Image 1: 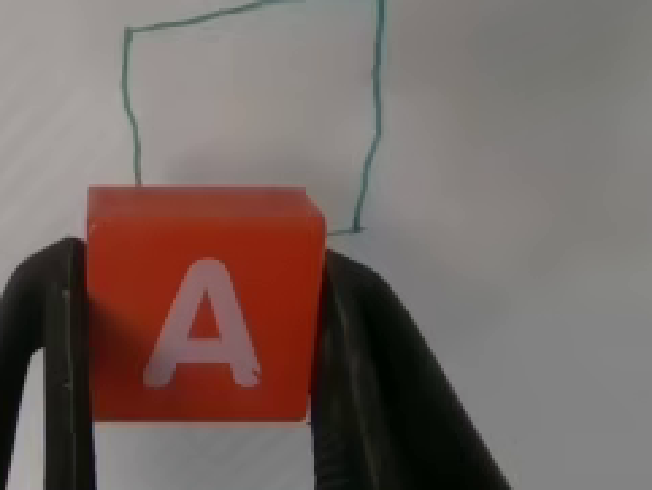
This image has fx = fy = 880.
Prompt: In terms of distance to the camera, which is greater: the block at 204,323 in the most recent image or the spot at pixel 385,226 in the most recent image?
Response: The spot at pixel 385,226 in the most recent image

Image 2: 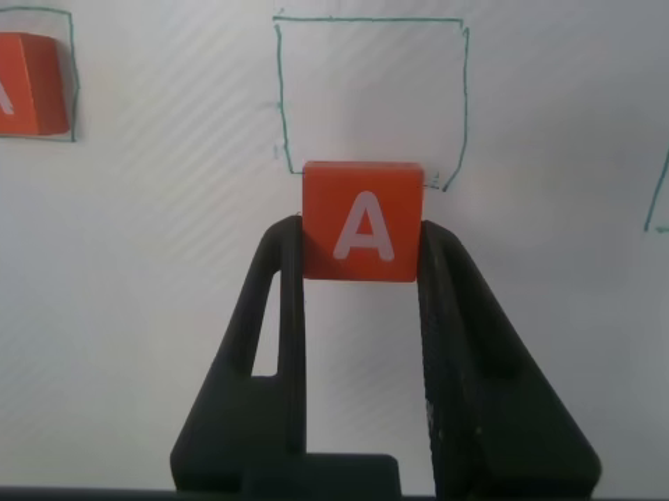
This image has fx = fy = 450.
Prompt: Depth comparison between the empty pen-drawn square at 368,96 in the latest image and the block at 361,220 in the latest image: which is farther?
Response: The empty pen-drawn square

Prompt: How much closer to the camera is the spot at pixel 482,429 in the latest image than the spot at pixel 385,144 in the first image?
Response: 8.8 centimeters

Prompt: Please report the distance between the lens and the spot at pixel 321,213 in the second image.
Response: ~11.4 centimeters

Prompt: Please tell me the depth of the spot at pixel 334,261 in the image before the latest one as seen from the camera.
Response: ~11.7 centimeters

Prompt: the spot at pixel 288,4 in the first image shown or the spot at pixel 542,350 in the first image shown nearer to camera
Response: The spot at pixel 288,4 in the first image shown

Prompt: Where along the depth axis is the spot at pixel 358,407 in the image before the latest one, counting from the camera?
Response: ~9.3 centimeters

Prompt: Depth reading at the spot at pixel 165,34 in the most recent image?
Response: ~14.0 centimeters

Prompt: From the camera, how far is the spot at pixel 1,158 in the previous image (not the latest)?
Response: ~14.4 centimeters

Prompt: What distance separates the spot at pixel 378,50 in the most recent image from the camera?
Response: ~13.8 centimeters

